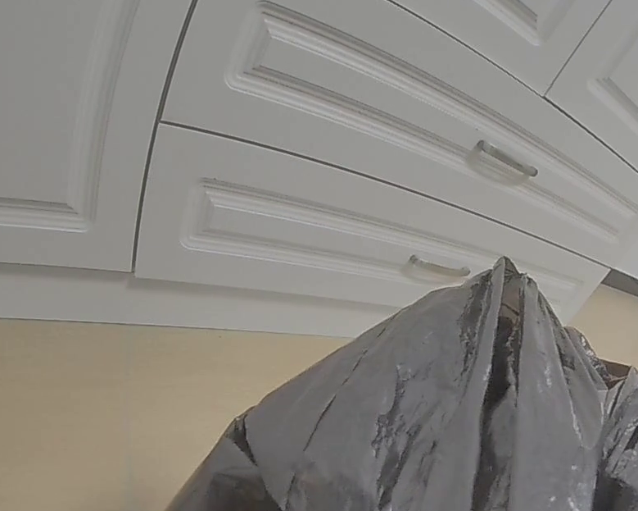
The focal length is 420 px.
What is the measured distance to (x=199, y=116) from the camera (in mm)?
457

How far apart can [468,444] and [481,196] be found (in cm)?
56.2

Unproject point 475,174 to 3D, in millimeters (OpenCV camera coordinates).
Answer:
(198, -115, 554)

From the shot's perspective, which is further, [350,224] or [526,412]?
[350,224]

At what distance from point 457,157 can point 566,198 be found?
21.5cm

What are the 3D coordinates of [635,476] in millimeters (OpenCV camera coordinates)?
(52, 37, 52)

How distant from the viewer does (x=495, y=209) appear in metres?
0.593

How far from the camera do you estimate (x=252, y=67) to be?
1.444ft

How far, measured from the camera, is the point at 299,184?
0.522 metres

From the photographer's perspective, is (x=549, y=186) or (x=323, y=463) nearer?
(x=323, y=463)

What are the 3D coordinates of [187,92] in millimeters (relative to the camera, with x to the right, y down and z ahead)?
(-133, -159, 440)

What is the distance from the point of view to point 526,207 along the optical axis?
1.969ft

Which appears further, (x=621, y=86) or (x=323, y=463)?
(x=621, y=86)

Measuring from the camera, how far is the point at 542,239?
25.33 inches

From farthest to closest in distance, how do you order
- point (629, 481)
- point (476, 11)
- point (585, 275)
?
point (585, 275) > point (476, 11) > point (629, 481)

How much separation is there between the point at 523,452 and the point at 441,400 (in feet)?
0.069

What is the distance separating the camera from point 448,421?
71 mm

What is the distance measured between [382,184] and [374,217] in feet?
0.157

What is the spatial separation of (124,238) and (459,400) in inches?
19.72

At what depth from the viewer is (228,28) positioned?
414mm

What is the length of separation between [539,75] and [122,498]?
2.130 feet

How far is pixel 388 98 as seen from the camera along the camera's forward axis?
0.480 meters

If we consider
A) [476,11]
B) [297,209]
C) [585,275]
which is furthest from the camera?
[585,275]
